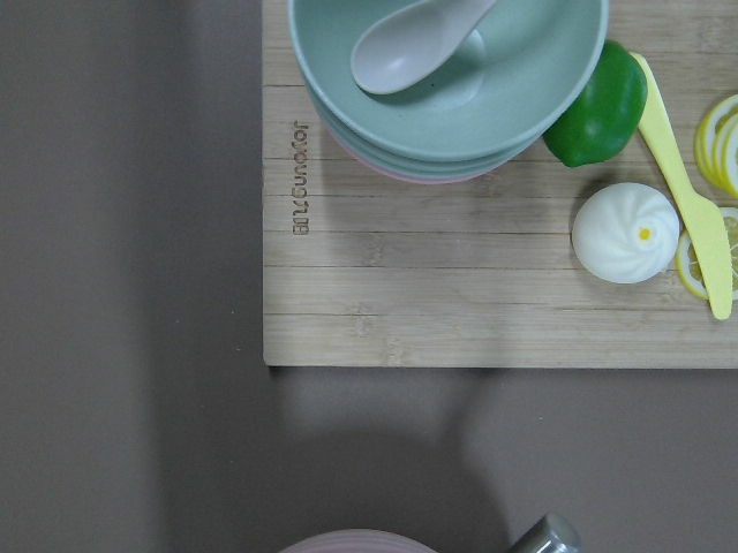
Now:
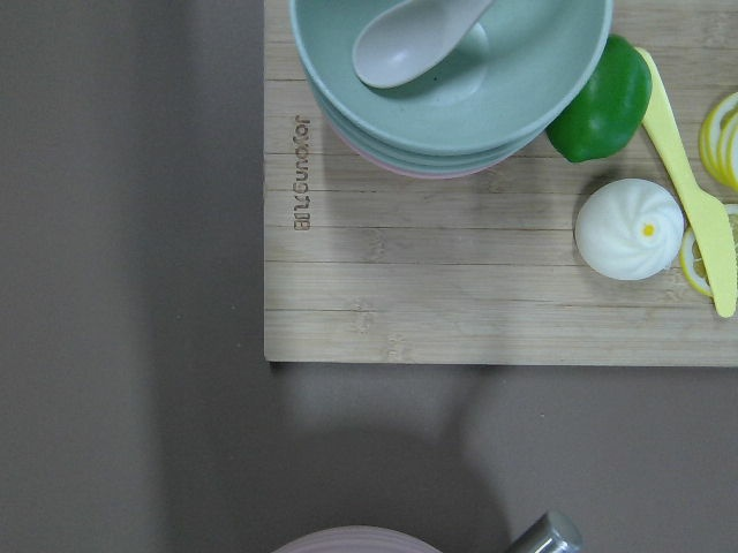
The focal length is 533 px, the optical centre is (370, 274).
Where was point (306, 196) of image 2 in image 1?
[304, 201]
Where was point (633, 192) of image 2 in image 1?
[629, 196]
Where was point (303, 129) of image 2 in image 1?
[302, 134]
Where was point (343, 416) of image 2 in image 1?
[342, 420]
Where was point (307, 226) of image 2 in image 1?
[306, 230]
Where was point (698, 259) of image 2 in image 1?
[693, 262]
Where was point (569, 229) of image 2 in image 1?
[565, 233]
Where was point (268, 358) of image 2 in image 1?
[267, 363]
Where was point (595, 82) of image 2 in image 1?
[591, 87]
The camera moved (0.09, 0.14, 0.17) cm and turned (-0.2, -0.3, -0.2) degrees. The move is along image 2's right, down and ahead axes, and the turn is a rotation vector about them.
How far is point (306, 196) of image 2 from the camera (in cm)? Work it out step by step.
Same point in image 1: (304, 201)
Lens distortion: small
With the camera's turn undone = (304, 201) rotated by (0.2, 0.3, 0.2) degrees = (307, 199)
Shift in y = 199 - 196 = 3 px, too small to triangulate
Depth by eye: about 33.1 cm
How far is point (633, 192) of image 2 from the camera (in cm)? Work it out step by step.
Same point in image 1: (629, 196)
Lens distortion: small
With the camera's turn undone = (629, 196) rotated by (0.2, 0.3, 0.2) degrees = (633, 195)
Shift in y = 195 - 192 = 3 px, too small to triangulate
Depth by eye: about 30.2 cm
